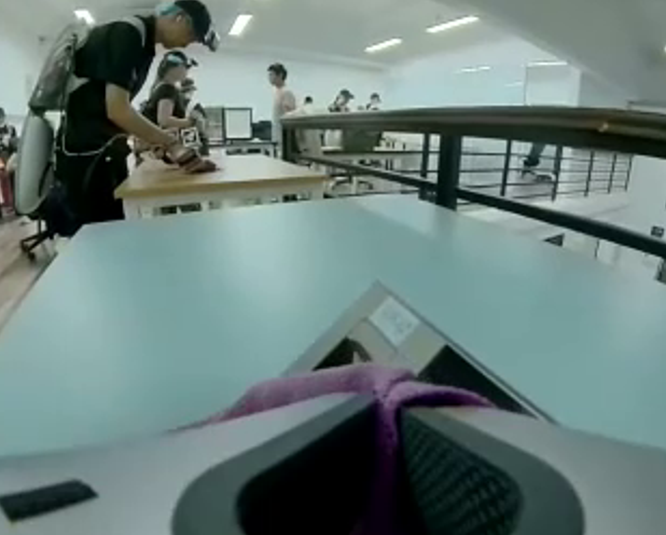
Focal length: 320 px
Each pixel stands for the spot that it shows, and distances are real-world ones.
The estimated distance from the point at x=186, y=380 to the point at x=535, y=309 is 354 mm.
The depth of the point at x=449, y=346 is 125 mm.
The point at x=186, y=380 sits 242 mm from the camera.
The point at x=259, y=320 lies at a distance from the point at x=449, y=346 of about 236 mm.
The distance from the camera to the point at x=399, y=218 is 672 mm.
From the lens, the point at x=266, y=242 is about 532 mm away.
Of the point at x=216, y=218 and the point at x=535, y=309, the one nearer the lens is the point at x=535, y=309.
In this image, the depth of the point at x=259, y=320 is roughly 327 mm.
